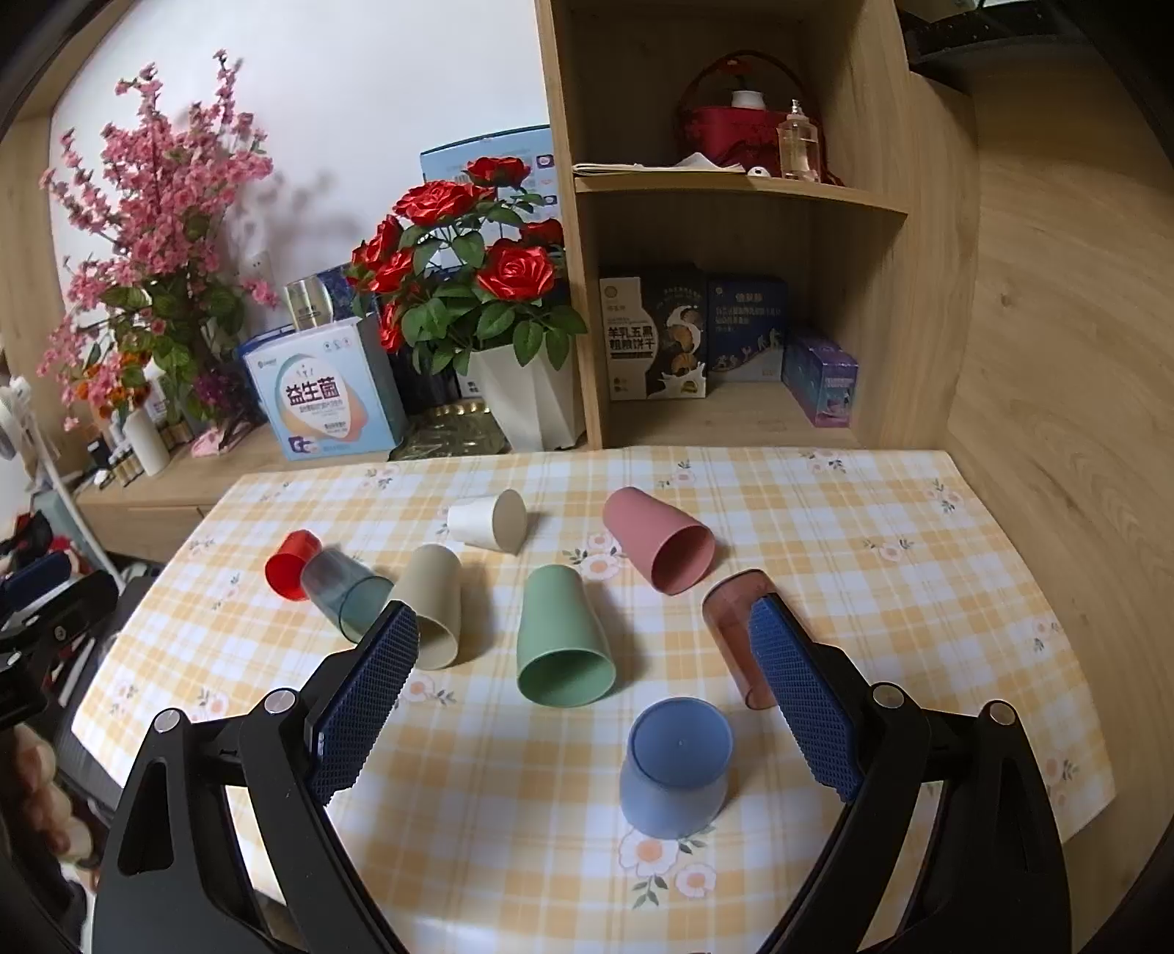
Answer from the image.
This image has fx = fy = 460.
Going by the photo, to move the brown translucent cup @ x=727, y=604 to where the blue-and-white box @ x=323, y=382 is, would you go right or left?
left

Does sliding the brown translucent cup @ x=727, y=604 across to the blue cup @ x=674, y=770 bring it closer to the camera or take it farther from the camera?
closer

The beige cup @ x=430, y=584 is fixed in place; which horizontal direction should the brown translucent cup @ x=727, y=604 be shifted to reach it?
left

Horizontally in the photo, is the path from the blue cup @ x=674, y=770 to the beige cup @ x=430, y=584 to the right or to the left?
left

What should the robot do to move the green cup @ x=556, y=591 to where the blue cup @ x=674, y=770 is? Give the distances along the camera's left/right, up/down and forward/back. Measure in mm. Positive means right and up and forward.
(64, -55, -164)

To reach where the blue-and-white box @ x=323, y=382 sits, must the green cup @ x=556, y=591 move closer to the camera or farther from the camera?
farther

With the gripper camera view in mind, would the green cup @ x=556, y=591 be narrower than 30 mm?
No.

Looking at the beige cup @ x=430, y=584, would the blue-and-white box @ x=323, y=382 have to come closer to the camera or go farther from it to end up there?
closer

